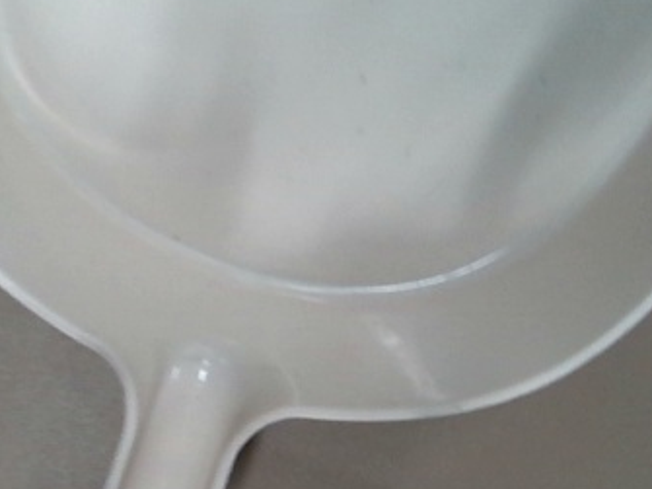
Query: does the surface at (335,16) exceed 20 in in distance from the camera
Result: no
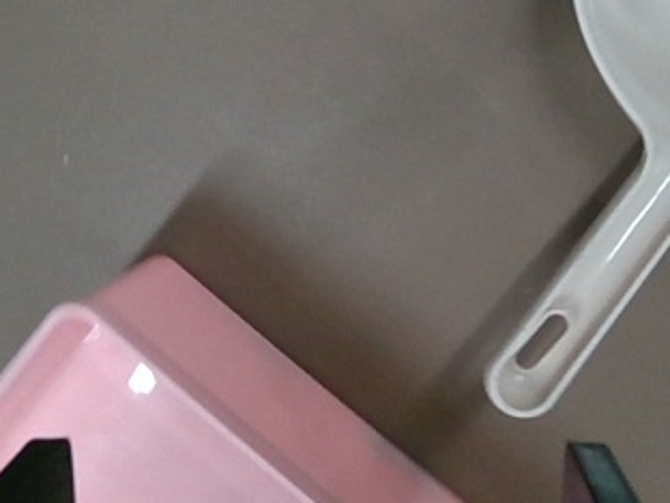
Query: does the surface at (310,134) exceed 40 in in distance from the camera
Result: no
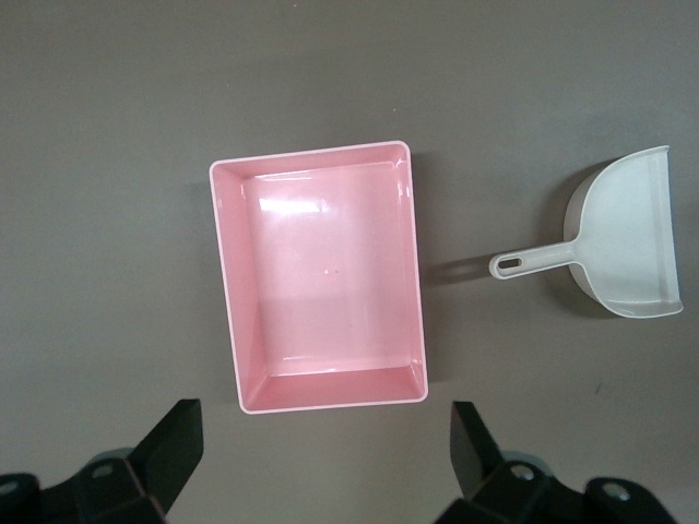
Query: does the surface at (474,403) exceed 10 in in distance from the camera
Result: yes
